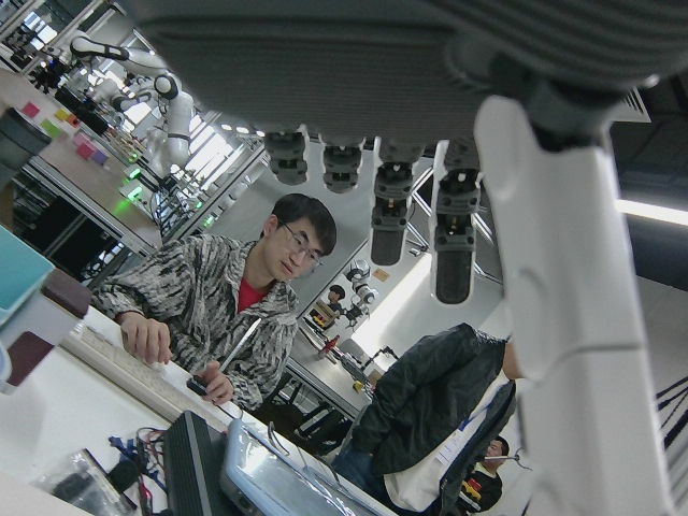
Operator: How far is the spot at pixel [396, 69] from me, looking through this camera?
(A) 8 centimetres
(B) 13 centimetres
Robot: (A) 8 centimetres
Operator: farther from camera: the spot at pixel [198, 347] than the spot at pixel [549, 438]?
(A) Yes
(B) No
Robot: (A) Yes
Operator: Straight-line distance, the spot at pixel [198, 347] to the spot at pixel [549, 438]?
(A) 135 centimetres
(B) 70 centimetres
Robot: (A) 135 centimetres
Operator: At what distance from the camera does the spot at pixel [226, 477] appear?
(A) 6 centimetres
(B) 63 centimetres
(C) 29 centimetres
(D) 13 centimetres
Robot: (B) 63 centimetres
